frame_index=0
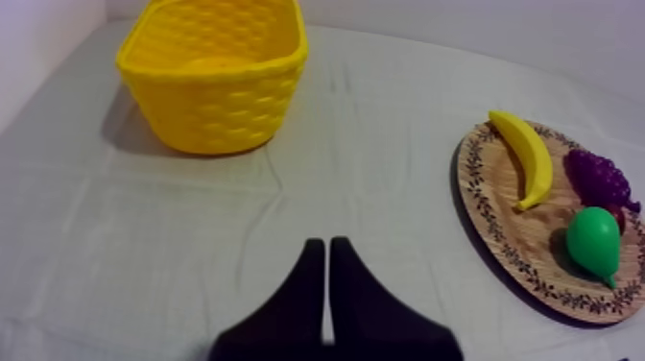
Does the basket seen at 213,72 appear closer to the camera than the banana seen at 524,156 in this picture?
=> yes
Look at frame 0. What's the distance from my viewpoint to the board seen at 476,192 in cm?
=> 39.4
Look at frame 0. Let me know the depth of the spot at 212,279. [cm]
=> 30.1
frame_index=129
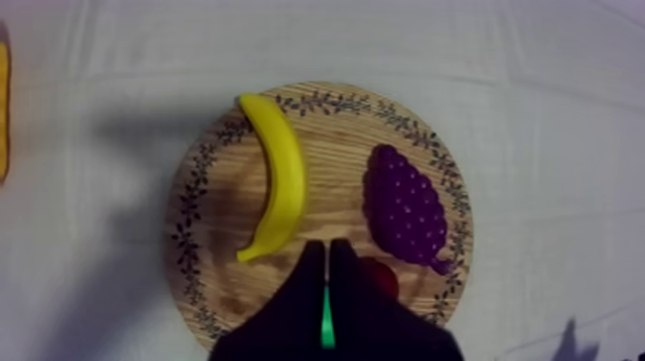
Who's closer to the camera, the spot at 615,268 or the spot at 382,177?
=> spot at 382,177
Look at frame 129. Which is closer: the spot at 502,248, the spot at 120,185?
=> spot at 120,185
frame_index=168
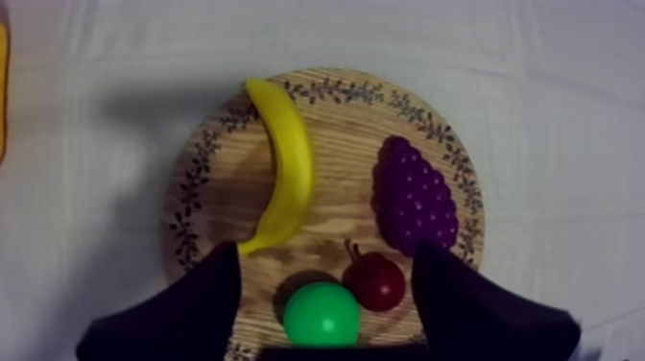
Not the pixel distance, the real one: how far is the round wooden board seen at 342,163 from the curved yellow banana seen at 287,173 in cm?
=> 6.6
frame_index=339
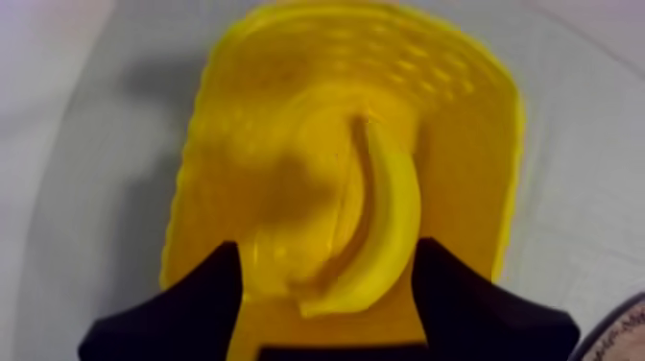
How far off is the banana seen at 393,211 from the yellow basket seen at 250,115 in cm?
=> 13.5
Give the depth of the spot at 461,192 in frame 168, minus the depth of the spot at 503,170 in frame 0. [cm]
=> -6.9
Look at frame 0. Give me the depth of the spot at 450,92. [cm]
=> 56.8
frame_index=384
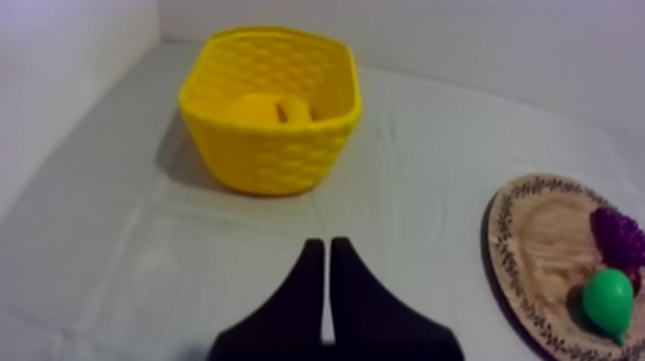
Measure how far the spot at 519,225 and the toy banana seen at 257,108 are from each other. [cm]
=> 40.0
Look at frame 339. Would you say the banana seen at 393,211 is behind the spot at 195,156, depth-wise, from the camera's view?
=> yes
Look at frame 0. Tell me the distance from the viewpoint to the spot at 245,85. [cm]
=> 32.1
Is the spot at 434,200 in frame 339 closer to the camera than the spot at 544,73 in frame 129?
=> yes
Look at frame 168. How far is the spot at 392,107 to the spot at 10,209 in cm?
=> 43.2
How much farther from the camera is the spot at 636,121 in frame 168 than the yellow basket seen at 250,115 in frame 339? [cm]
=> 18.0
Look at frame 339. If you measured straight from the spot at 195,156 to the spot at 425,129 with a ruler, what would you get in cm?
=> 18.0
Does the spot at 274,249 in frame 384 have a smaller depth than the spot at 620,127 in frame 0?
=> yes
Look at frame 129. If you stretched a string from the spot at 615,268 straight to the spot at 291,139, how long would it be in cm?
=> 55.1
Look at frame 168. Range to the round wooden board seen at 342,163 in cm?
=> 35.9
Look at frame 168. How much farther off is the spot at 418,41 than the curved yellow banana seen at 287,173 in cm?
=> 7.3
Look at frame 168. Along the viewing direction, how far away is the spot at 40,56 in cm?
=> 31.2
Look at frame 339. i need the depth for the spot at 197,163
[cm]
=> 21.3
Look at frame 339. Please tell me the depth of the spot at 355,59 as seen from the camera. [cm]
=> 26.3
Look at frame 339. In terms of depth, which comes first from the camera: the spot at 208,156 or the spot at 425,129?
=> spot at 208,156
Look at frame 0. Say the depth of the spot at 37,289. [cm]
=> 25.9
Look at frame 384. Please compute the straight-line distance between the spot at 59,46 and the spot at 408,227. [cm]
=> 54.6
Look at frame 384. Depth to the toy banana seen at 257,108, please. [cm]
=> 53.2
